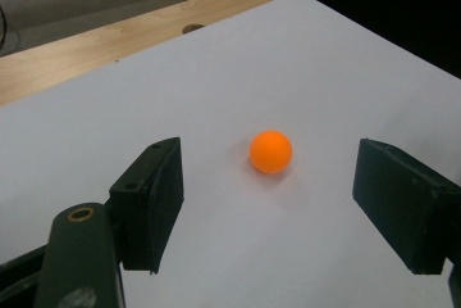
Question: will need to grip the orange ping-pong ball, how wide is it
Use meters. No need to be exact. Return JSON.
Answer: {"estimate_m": 0.04}

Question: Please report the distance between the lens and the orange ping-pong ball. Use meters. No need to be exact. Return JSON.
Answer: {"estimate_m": 0.25}

